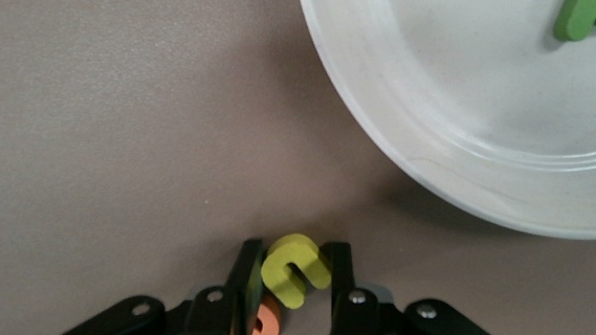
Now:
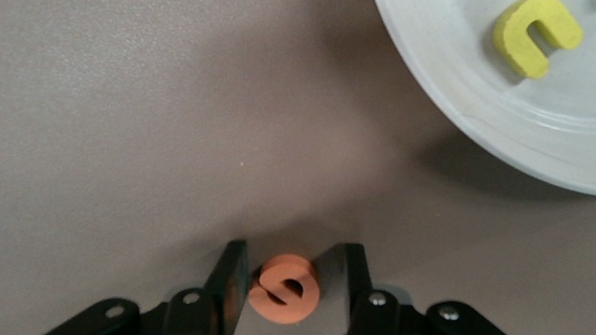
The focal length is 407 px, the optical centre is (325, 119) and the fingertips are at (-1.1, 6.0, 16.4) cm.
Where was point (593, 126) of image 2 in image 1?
[552, 163]
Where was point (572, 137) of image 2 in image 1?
[530, 175]
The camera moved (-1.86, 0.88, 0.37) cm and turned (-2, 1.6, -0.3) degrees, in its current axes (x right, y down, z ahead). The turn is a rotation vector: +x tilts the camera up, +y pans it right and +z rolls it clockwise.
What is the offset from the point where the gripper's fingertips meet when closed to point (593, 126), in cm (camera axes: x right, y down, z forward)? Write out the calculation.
In image 1: (552, 163)
Lens distortion: small
Without the rotation = (552, 163) rotated by (2, -1.6, 0.3) degrees = (536, 149)
Disparity in x = 536 - 593 = -57 px
Pixels from centre = 536 - 325 = 211 px
Depth = (focal length · move right - pixels from centre · move ahead) / disparity = (407 · (-1.86) - 211 · 0.37) / (-57) = (-757.02 - 78.07) / (-57) = -835.09 / (-57) = 14.7 cm
Right of the camera = (x - centre x) · depth / focal length = (593 - 325) · 14.7 / 407 = 9.7 cm
Down from the camera = (y - centre y) · depth / focal length = (126 - 119) · 14.7 / 407 = 0.3 cm
Offset = (right, down, depth) - fingertips = (9.7, 0.3, 14.7) - (-1.1, 6.0, 16.4) = (10.8, -5.7, -1.7) cm
Between the fingers? no
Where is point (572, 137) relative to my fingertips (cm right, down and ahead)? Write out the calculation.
In image 1: (530, 175)
Lens distortion: small
Without the rotation = (530, 175) rotated by (2, -1.6, 0.3) degrees = (515, 161)
Disparity in x = 515 - 572 = -57 px
Pixels from centre = 515 - 325 = 190 px
Depth = (focal length · move right - pixels from centre · move ahead) / disparity = (407 · (-1.86) - 190 · 0.37) / (-57) = (-757.02 - 70.3) / (-57) = -827.32 / (-57) = 14.5 cm
Right of the camera = (x - centre x) · depth / focal length = (572 - 325) · 14.5 / 407 = 8.8 cm
Down from the camera = (y - centre y) · depth / focal length = (137 - 119) · 14.5 / 407 = 0.6 cm
Offset = (right, down, depth) - fingertips = (8.8, 0.6, 14.5) - (-1.1, 6.0, 16.4) = (9.9, -5.4, -1.9) cm
Between the fingers? no
